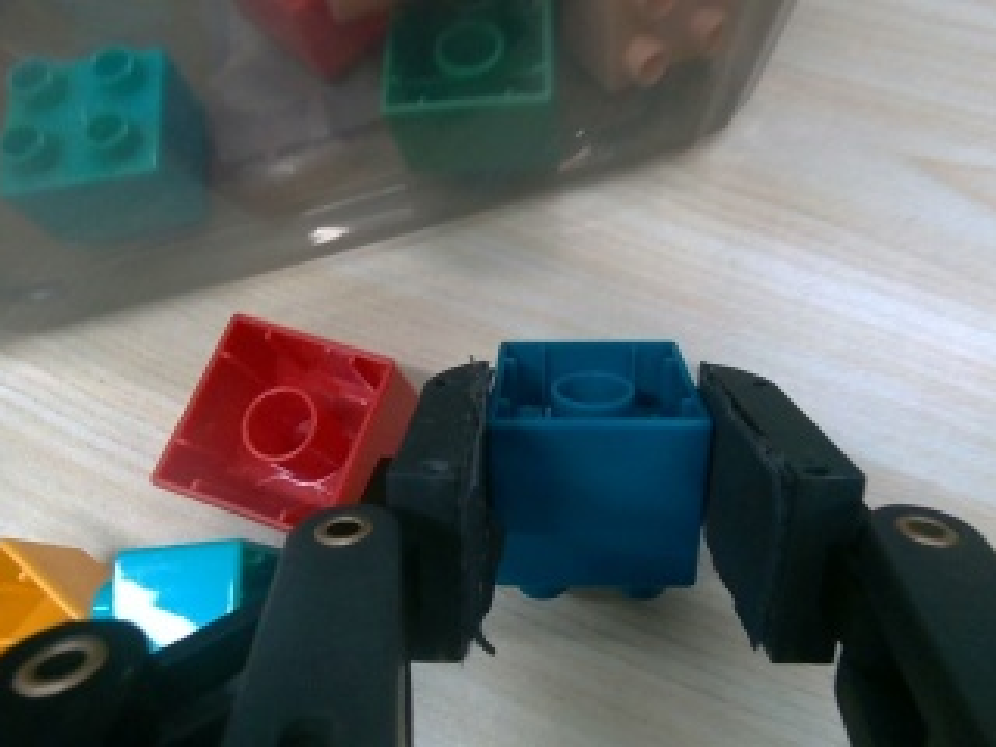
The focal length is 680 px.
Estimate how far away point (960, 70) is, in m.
0.155
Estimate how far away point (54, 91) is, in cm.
13.4
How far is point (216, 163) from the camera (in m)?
0.155
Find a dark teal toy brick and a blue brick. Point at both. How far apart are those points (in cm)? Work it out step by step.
Dark teal toy brick: at (101, 141), depth ≈ 13.2 cm
Blue brick: at (596, 421), depth ≈ 8.4 cm
Offset across the image ≈ 10.6 cm
Depth offset = 13.2 − 8.4 = 4.8 cm
Total distance = √(offset across the image² + depth offset²) = √(10.6² + 4.8²) = 11.6 cm
